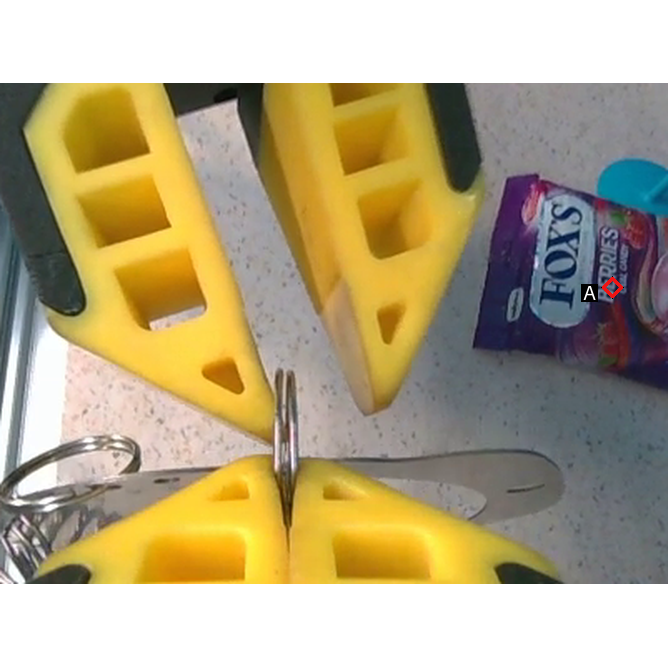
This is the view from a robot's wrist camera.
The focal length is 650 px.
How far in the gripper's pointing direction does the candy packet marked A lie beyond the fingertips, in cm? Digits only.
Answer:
28.9
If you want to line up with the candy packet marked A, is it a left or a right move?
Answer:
right
